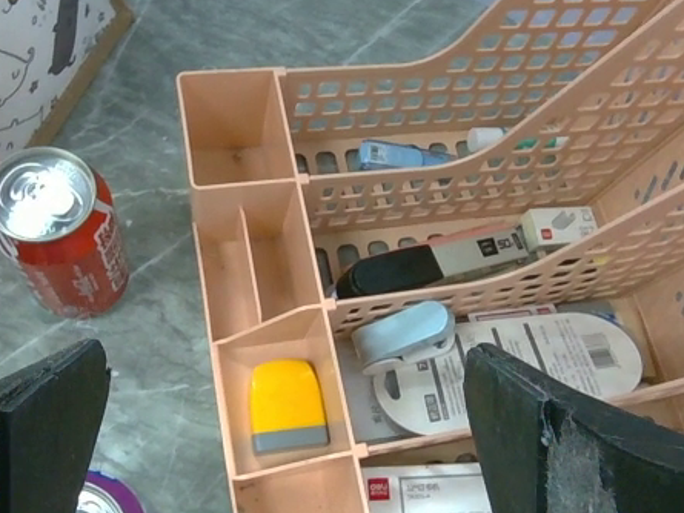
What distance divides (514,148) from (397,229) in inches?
4.50

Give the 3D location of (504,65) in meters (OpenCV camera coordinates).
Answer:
(0.114, -0.134, 0.436)

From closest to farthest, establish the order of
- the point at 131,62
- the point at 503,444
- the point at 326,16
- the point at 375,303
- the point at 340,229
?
the point at 503,444 < the point at 375,303 < the point at 340,229 < the point at 131,62 < the point at 326,16

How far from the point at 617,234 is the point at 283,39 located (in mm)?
323

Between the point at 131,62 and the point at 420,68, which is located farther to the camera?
the point at 131,62

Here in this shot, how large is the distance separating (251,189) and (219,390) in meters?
0.120

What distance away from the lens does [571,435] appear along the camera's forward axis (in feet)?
0.315

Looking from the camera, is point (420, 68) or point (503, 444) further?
point (420, 68)

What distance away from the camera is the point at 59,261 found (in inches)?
11.86

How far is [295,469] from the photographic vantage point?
32.8cm

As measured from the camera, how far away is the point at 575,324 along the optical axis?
40.9 cm

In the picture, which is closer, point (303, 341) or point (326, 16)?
point (303, 341)

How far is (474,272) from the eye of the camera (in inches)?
16.33

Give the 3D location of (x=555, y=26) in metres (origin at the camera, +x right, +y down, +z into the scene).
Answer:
(0.139, -0.150, 0.407)

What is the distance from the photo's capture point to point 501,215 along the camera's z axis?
18.97 inches

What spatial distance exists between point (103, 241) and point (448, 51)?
0.252 metres

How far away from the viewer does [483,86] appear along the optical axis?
455 millimetres

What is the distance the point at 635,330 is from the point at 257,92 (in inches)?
12.60

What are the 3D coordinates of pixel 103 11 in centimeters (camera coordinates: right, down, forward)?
(-17.6, -18.1, 44.1)

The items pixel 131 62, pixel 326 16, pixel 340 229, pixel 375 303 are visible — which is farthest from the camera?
pixel 326 16

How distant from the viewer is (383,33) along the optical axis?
54.3 centimetres

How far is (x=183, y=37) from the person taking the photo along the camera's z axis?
0.496 metres

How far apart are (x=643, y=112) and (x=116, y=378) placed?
365mm
